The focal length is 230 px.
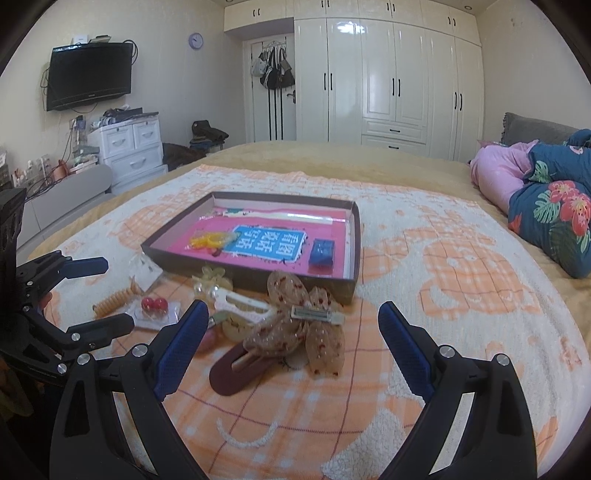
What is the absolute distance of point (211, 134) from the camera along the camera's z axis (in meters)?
2.18

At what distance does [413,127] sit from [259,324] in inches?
109.71

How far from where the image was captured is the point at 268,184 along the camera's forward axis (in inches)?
24.08

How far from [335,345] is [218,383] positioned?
0.10 meters

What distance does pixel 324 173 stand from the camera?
0.73 metres

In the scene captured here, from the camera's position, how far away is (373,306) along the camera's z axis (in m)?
0.24

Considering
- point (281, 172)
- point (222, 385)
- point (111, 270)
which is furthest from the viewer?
point (281, 172)

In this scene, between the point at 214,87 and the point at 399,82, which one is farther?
the point at 214,87

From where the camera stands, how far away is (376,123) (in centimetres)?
224.8

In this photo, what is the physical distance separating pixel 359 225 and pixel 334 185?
0.28 metres

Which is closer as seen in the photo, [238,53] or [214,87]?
[214,87]

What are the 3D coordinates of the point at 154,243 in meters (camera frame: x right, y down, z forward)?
(-0.218, 0.002, 0.309)

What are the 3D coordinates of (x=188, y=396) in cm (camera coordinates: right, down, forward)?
(-8.6, 12.7, 14.0)

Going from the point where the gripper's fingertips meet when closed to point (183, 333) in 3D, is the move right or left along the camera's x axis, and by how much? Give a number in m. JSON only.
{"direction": "left", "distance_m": 0.046}

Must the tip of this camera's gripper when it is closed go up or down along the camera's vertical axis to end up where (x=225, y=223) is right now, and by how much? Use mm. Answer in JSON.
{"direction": "up", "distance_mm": 71}

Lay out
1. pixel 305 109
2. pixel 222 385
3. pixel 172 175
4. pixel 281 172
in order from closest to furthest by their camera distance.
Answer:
pixel 222 385 < pixel 281 172 < pixel 172 175 < pixel 305 109

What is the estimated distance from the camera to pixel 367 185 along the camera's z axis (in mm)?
612

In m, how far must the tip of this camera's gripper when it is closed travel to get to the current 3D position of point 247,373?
0.08

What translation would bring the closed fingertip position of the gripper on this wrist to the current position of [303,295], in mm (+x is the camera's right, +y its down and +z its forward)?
(8, 10, 66)

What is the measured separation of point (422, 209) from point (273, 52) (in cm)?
337.6

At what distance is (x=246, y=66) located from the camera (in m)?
2.67

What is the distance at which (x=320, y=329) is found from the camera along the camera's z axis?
0.17 metres

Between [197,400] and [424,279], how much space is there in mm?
294

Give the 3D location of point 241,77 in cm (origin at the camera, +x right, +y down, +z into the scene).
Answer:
(-80.2, -254.1, 274.0)

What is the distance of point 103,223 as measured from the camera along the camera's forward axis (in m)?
0.42

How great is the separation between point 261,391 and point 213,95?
10.220ft

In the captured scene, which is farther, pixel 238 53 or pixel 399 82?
pixel 238 53
